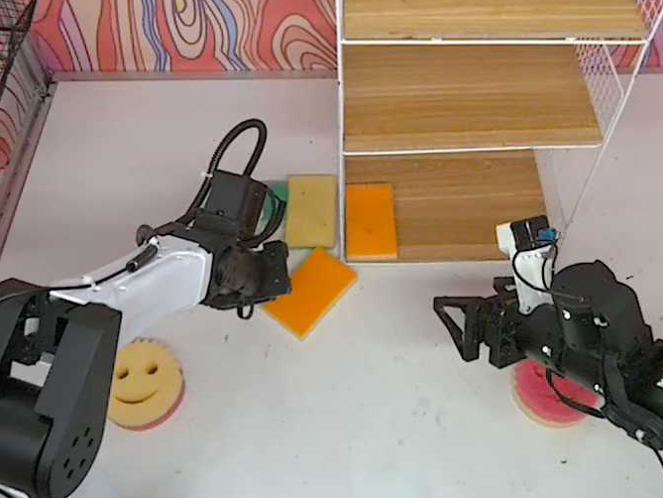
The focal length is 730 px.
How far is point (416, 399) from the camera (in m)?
0.883
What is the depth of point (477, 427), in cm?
86.4
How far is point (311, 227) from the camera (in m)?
1.020
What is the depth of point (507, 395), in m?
0.889
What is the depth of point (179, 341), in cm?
93.5
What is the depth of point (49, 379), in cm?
46.9
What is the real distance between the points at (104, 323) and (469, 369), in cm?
54.3
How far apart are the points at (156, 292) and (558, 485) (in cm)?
53.4
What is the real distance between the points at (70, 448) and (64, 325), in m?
0.079
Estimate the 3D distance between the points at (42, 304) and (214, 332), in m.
0.443
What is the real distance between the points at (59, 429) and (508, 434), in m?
0.563
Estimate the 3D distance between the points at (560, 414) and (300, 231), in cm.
40.9
